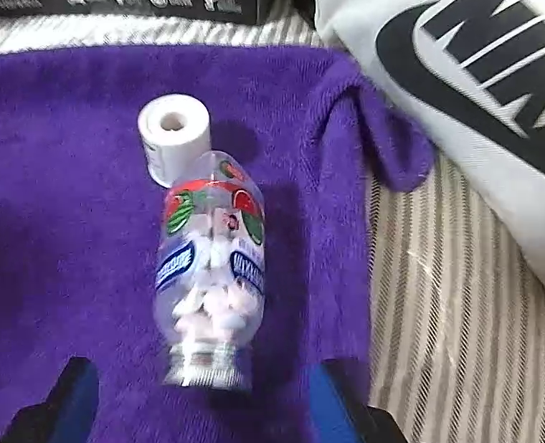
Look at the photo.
viewer distance to the point at (x=156, y=226):
181 mm
estimated depth of the point at (x=381, y=120):
184 mm
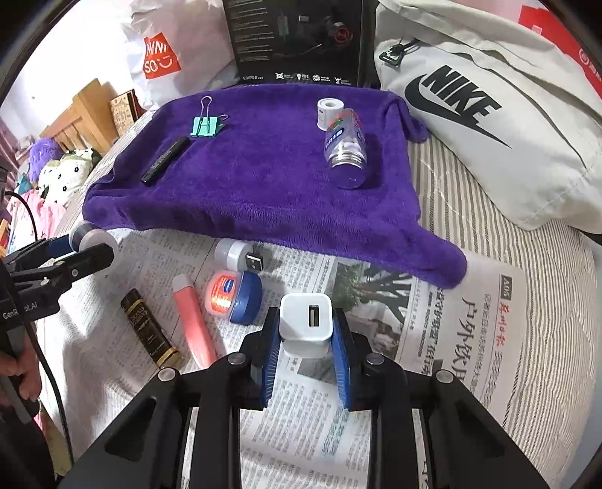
viewer distance to the point at (x=363, y=363):
73 mm
estimated depth of the point at (x=128, y=224):
191 mm
